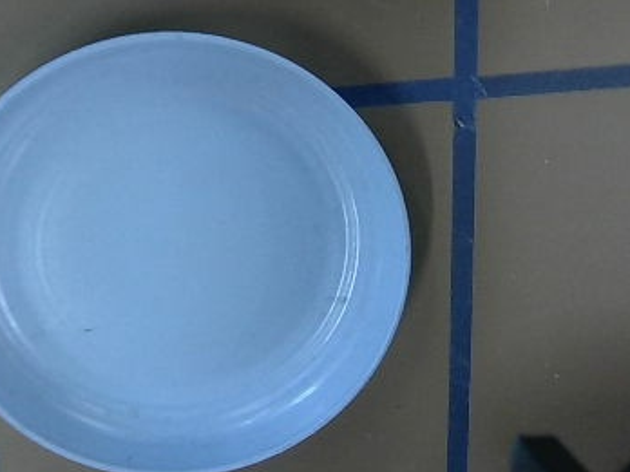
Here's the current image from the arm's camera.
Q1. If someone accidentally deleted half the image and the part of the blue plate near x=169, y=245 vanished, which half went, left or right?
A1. left

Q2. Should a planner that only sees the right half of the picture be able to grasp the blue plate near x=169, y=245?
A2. no

